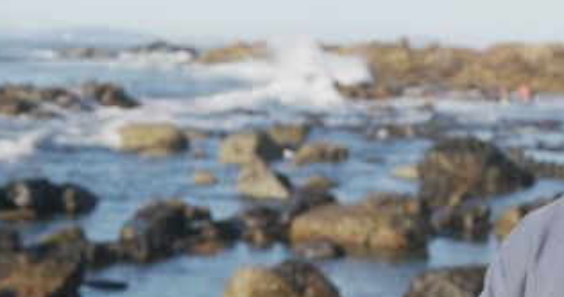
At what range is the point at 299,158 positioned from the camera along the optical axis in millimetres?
28662

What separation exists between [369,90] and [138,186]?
32263 millimetres

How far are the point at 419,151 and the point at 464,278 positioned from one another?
20322 millimetres

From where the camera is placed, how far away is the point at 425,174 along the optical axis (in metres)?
24.3

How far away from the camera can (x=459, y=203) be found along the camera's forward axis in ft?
68.7

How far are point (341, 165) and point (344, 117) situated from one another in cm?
1600

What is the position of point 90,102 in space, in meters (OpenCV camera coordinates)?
(-8.01, -1.91, 47.20)

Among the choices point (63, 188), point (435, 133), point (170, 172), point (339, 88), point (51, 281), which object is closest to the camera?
point (51, 281)

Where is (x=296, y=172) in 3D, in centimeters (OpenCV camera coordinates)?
(35, 59, 2708)

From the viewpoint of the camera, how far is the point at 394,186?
24.4 m

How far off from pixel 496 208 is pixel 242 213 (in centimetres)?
530

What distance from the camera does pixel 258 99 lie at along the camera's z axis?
5503 cm

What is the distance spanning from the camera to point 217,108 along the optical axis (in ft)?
161

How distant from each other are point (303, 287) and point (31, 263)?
12.1 ft

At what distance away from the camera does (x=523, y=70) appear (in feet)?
222

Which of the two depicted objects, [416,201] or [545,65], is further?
[545,65]

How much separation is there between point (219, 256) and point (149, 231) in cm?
119

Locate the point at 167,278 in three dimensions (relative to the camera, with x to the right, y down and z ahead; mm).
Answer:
(-1550, 1764, 15113)

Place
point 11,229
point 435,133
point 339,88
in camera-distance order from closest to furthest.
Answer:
point 11,229 → point 435,133 → point 339,88

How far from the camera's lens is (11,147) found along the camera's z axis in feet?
100

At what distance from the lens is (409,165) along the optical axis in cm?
2692

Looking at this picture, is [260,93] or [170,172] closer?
[170,172]

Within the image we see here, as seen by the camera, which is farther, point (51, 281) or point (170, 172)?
point (170, 172)
